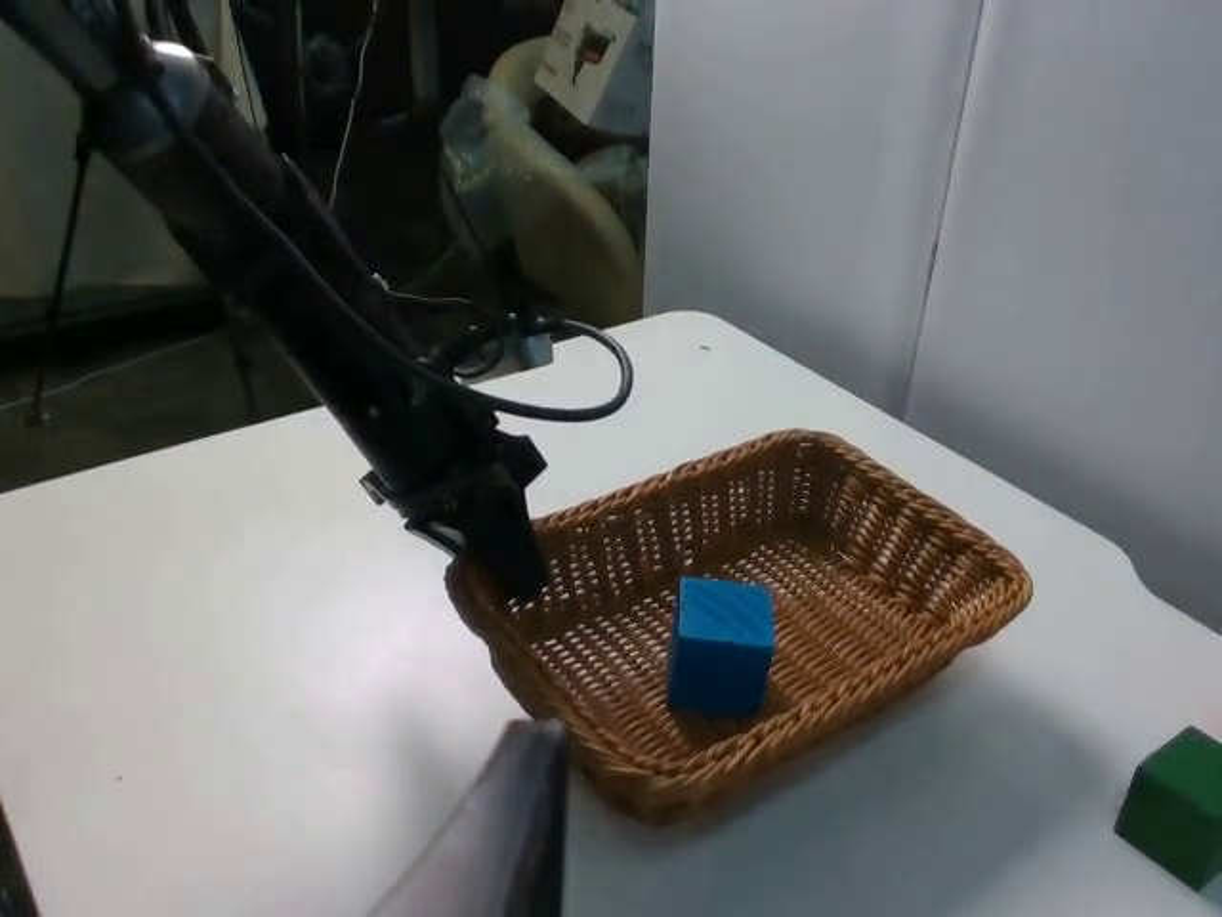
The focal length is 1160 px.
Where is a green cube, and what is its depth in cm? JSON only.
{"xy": [1180, 807], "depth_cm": 57.6}
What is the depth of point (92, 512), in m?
0.814
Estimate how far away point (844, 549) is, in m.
0.779
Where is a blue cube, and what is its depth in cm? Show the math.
Location: (722, 646)
Edge pixels: (714, 716), (729, 582)
Size in the image = sqrt((729 - 714)^2 + (716 - 582)^2) = 135 px
Real size ≈ 7.5 cm
Depth = focal length * real size / size in the image = 1160 * 7.5 / 135 = 64.4 cm
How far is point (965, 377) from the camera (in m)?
1.002
